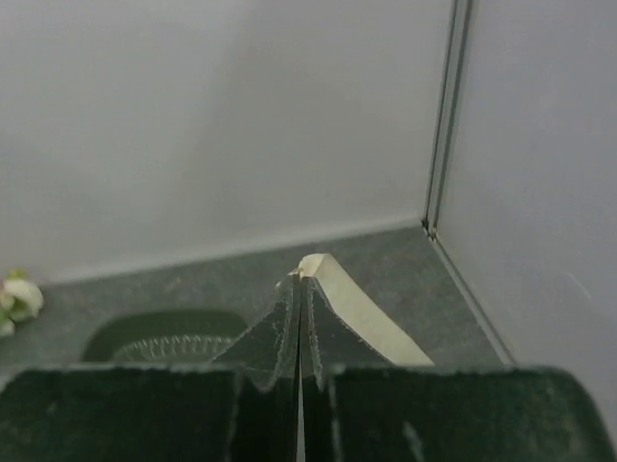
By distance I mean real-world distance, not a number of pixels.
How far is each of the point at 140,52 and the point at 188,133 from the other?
0.140 m

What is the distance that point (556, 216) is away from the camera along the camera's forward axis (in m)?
0.543

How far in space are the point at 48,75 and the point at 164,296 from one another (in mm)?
396

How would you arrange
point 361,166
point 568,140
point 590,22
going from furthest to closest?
point 361,166
point 568,140
point 590,22

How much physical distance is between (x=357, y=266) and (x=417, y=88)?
33.1cm

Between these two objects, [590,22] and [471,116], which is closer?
[590,22]

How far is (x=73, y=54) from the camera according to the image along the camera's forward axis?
1.975 ft

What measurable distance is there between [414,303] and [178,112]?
497 mm

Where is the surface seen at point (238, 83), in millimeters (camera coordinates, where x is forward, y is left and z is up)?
(671, 110, 230)

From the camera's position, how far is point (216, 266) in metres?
0.826

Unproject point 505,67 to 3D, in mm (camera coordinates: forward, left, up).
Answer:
(592, -272, 227)

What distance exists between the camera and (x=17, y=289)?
2.385 feet

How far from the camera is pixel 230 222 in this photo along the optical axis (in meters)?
0.832

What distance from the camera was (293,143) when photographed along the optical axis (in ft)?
2.474

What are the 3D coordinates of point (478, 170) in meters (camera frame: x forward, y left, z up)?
(0.706, -0.279, 0.100)

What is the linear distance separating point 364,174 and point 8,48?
58.8 centimetres

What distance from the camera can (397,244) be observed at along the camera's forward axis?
2.771 ft

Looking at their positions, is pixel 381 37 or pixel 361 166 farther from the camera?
pixel 361 166

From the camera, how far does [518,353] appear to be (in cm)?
64.4

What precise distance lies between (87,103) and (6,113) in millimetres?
117

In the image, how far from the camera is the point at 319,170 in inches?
31.43

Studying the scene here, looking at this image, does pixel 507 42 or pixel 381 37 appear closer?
pixel 507 42

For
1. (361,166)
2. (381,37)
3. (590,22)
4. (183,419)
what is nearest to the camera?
(183,419)
